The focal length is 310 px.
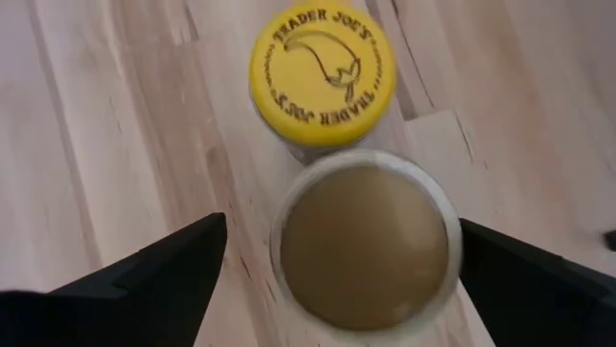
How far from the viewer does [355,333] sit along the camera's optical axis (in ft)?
0.30

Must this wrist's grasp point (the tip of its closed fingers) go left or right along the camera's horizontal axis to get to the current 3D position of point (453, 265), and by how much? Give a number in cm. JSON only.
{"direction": "right", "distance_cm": 3.2}

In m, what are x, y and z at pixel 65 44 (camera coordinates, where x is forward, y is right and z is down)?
(0.218, -0.173, -0.093)

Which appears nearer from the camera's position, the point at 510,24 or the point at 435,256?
the point at 435,256

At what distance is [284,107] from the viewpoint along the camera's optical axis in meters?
0.10

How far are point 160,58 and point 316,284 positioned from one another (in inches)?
7.80

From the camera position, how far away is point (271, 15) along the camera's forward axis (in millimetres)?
213

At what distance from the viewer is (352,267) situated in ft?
0.30

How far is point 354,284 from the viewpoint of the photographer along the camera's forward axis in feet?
0.30

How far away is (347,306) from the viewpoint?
0.09 m

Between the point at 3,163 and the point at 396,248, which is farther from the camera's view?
the point at 3,163

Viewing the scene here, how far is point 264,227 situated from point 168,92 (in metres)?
0.11

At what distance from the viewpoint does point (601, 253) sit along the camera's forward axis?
7.75 inches

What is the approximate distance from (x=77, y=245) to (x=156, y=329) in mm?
194

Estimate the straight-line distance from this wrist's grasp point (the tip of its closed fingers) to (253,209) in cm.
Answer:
11.0

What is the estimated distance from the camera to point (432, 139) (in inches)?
8.06

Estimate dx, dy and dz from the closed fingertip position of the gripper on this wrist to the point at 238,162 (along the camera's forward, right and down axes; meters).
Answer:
(0.101, -0.059, -0.028)

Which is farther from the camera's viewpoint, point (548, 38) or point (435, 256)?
point (548, 38)

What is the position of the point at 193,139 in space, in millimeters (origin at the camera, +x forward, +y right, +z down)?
(212, -79, -25)

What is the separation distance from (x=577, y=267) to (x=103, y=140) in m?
0.25

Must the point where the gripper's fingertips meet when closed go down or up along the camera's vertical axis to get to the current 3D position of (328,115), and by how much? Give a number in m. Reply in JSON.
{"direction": "up", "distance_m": 0.037}

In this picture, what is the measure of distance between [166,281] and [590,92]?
0.27 metres

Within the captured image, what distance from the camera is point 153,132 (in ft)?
0.70

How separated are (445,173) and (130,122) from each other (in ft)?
0.71

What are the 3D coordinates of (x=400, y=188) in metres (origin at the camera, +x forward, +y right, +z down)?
(0.091, 0.027, 0.004)
